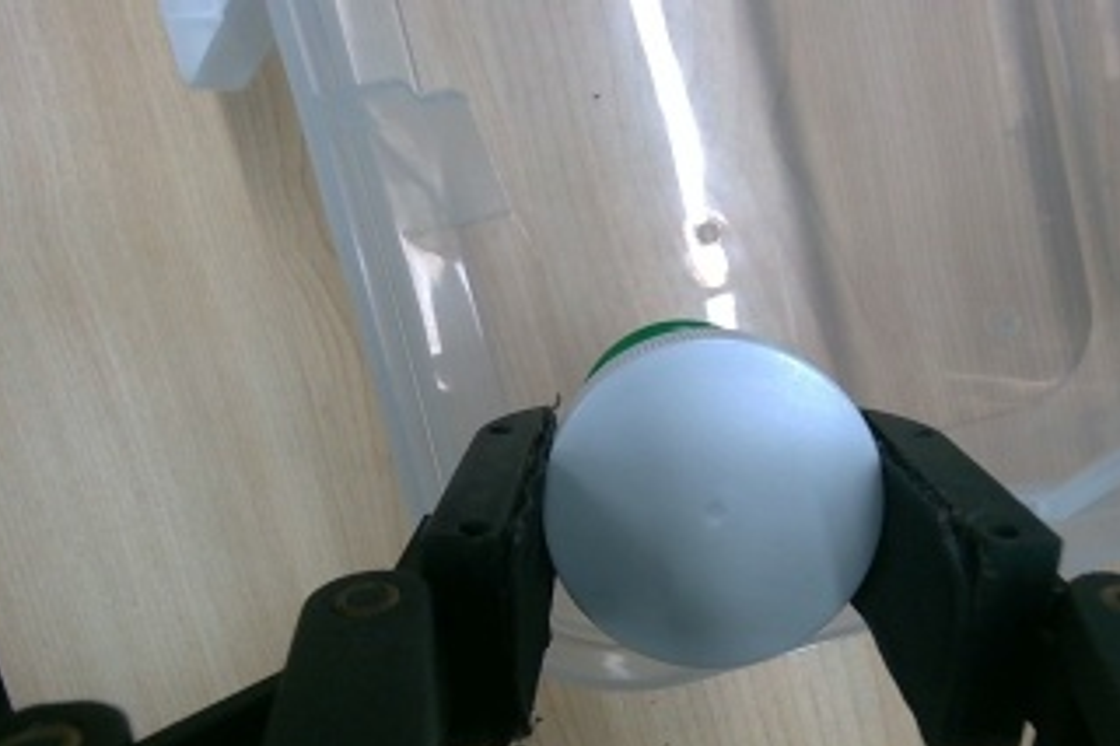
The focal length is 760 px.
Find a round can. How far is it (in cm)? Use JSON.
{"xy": [708, 495], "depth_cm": 8.3}
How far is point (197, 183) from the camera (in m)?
0.207
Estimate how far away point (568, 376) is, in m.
0.217
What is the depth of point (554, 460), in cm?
8.5
